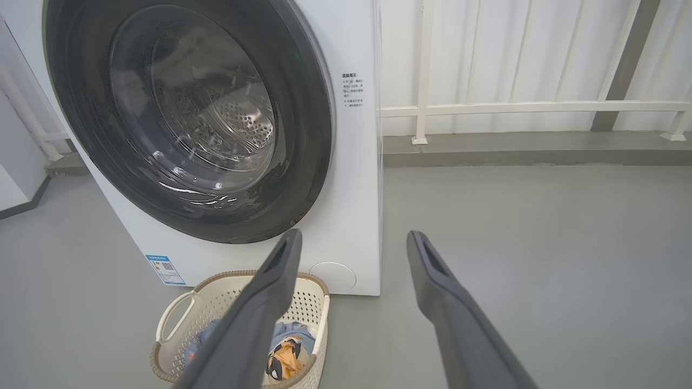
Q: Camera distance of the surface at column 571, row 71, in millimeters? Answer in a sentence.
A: The surface at column 571, row 71 appears at a camera distance of 1022 mm.
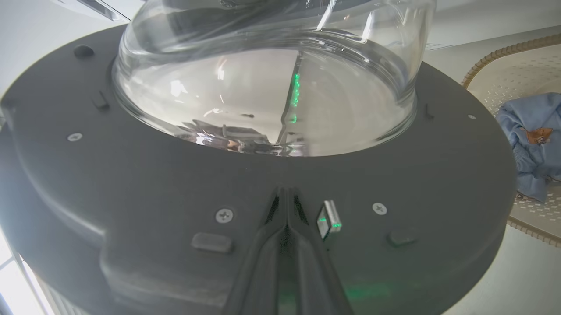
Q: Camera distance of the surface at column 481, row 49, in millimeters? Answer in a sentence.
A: The surface at column 481, row 49 appears at a camera distance of 422 mm.
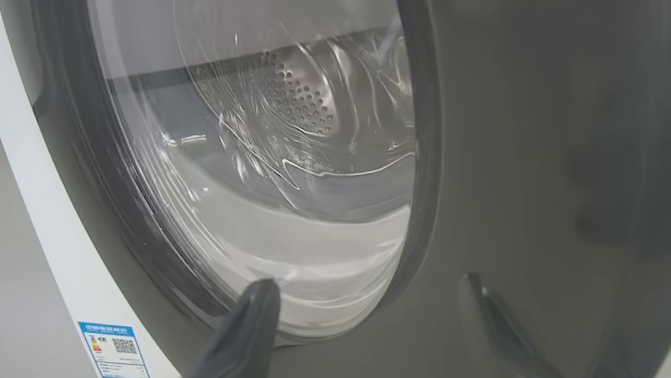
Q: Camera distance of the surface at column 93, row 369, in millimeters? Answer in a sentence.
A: The surface at column 93, row 369 appears at a camera distance of 647 mm.
